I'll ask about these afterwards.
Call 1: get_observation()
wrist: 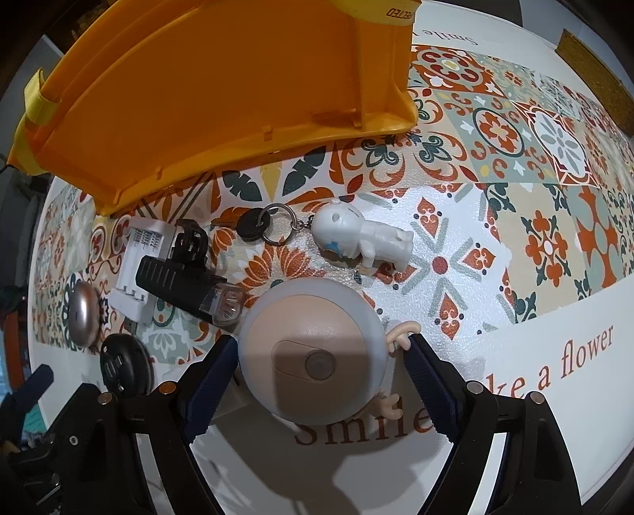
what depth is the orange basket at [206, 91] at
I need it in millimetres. approximately 95 millimetres
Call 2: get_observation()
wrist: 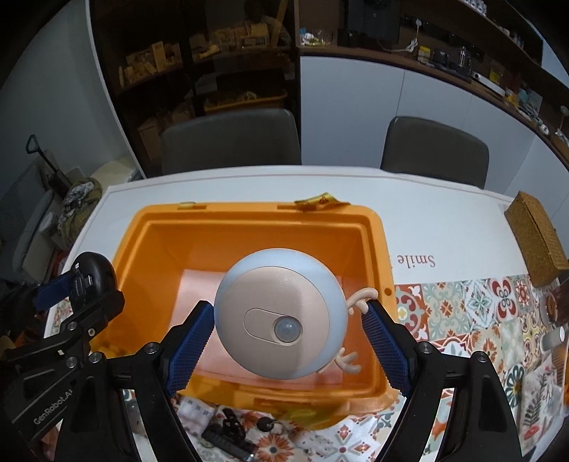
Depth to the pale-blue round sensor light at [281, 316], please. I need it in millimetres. approximately 96 millimetres
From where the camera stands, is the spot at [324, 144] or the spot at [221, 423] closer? the spot at [221, 423]
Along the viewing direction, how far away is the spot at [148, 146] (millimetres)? approximately 920 millimetres
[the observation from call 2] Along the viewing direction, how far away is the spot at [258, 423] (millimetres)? approximately 216 millimetres
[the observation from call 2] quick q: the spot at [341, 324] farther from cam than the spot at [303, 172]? no
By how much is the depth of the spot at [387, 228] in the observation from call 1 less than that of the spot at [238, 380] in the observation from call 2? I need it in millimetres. 123 millimetres
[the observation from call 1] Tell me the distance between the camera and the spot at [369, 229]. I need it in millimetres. approximately 112 millimetres
